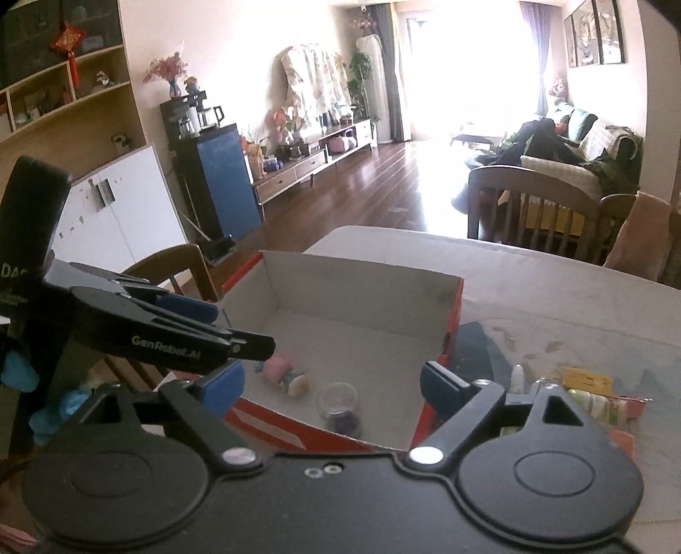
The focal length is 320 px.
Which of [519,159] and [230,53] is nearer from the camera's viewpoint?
[519,159]

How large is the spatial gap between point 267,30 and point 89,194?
2.465 metres

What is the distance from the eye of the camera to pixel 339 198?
2.887 meters

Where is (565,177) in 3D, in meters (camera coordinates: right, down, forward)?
(1.283, -0.631, 1.345)

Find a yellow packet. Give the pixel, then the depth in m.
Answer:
(587, 376), 0.272 m

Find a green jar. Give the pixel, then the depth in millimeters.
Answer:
(596, 405), 230 millimeters

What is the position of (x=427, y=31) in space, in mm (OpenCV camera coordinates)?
(1350, -3788, 3327)

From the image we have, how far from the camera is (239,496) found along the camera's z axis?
0.046m

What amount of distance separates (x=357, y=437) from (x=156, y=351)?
246 millimetres

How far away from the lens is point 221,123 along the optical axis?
222.0cm

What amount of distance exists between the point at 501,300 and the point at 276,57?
3403 millimetres

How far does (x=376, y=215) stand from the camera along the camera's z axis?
2.497 m

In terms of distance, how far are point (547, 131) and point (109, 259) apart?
292.2cm

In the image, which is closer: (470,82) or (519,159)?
(519,159)

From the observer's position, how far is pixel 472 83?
348.0 centimetres

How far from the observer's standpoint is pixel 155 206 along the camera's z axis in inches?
67.67

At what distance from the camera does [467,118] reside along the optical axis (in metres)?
3.408

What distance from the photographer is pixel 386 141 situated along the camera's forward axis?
4510 millimetres
